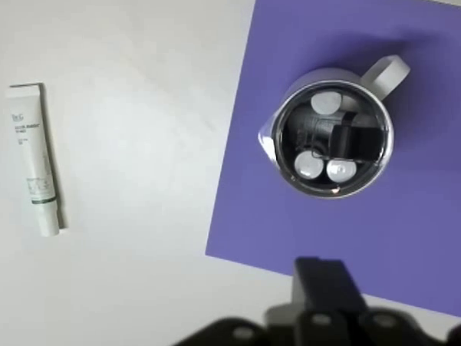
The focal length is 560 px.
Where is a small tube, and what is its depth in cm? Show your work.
Pixel: (34, 154)
Edges: (22, 86), (45, 235)
Span in pixels = sqrt((45 - 22)^2 + (235 - 86)^2) = 151 px
Physical span ≈ 14.1 cm
Depth = focal length * physical span / span in pixels = 560 * 14.1 / 151 = 52.3 cm
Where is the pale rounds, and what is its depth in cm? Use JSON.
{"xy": [325, 102], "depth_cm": 39.4}
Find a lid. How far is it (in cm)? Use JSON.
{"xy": [334, 138], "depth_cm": 39.9}
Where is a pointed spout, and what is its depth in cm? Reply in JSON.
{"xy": [268, 138], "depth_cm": 40.0}
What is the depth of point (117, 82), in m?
0.504
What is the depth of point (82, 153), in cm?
53.5
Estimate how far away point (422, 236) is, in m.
0.512
